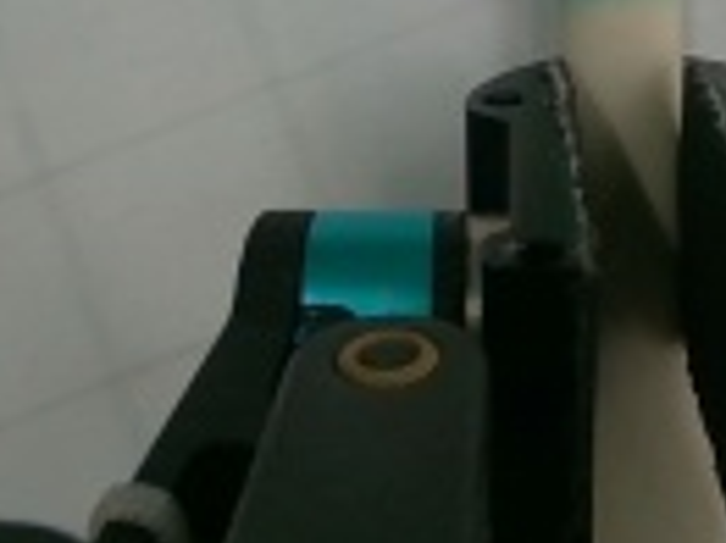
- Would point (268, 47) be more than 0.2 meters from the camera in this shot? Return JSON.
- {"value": false}
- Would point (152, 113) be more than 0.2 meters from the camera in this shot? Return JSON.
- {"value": false}
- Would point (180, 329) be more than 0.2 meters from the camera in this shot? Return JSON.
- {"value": false}
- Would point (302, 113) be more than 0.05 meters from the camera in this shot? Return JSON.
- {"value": true}
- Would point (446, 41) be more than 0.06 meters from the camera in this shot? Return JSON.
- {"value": true}
